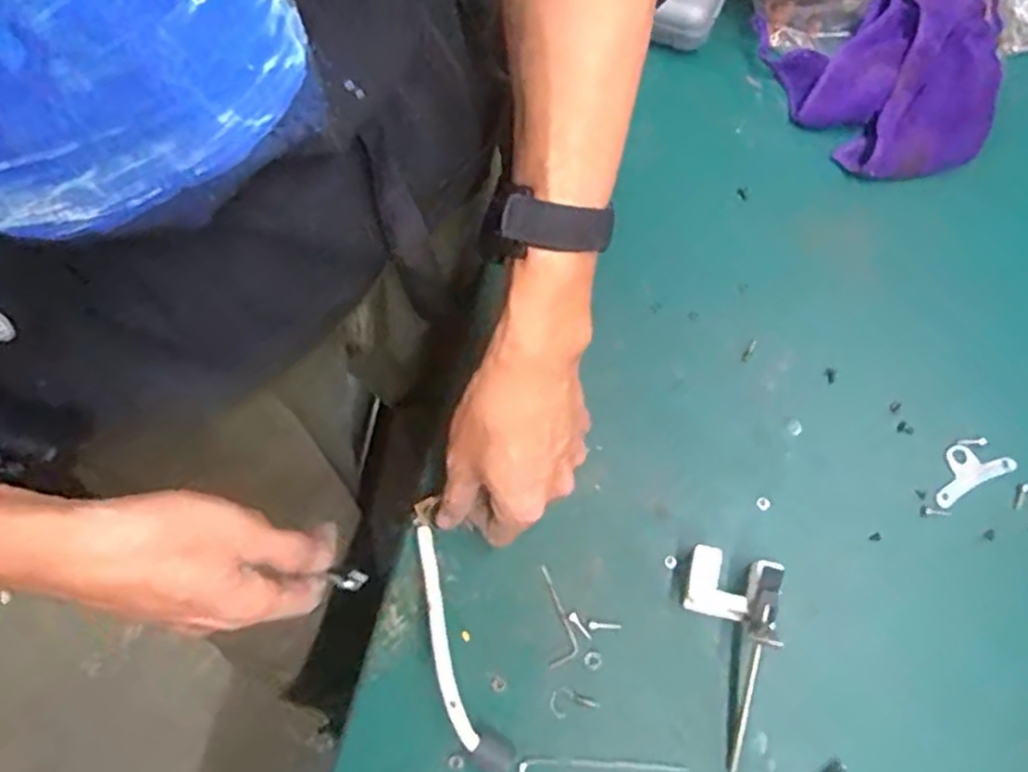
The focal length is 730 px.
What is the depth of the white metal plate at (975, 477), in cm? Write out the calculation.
Edge pixels: (936, 505), (1014, 460)
True span ≈ 6.1 cm
Apparent span = sqrt((1014 - 936)^2 + (505 - 460)^2) = 90 px
Depth = focal length * true span / apparent span = 730 * 6.1 / 90 = 49.5 cm
